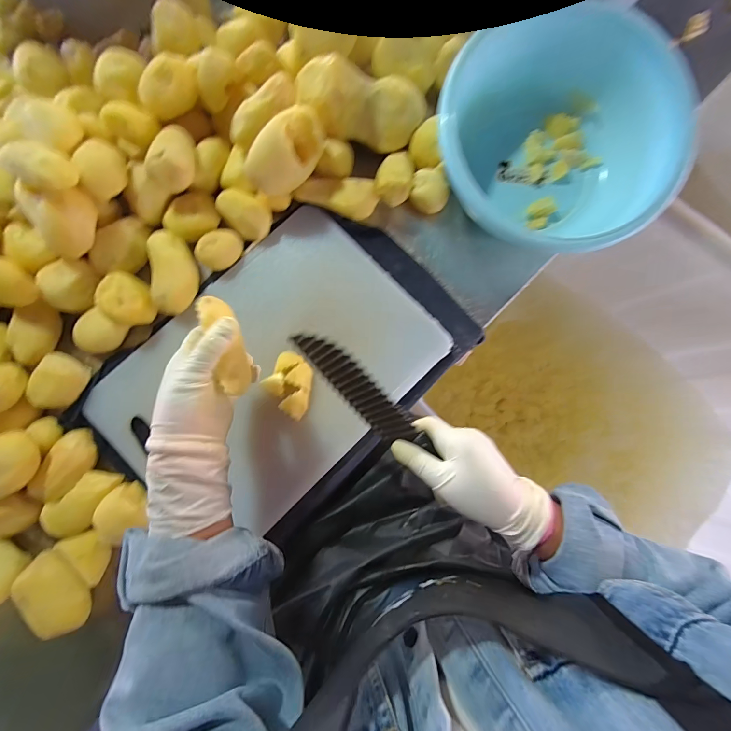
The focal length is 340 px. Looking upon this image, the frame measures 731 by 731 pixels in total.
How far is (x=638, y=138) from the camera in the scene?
1.360 feet

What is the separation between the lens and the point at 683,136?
1.219ft

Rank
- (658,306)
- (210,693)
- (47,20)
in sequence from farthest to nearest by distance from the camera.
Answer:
(658,306) > (47,20) > (210,693)

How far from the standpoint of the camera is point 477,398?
97.3 centimetres

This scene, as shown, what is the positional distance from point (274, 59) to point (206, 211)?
20.6cm

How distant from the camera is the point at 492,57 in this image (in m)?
0.424

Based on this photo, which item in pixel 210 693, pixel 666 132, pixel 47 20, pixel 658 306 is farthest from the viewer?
pixel 658 306

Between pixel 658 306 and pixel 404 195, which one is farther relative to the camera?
pixel 658 306

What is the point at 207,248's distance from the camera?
425 mm

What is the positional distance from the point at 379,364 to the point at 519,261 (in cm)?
23.1

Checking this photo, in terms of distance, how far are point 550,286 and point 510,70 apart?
22.73 inches

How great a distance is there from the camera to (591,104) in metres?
0.446

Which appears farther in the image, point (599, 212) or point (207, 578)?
point (599, 212)

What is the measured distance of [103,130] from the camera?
38.9 centimetres

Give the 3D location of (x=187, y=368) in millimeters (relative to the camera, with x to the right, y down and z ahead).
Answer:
(-146, 2, 277)

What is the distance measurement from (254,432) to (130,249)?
0.273 meters

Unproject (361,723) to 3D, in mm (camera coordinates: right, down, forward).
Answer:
(-2, 199, 188)

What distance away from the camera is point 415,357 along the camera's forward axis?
439 mm

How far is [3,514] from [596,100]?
0.888 m

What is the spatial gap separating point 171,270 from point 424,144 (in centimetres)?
36.5

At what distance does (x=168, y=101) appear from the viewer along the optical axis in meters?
0.392

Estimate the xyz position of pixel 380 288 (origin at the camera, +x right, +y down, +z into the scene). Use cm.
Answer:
(2.0, -10.3, 44.9)

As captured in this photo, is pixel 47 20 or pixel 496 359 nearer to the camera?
pixel 47 20
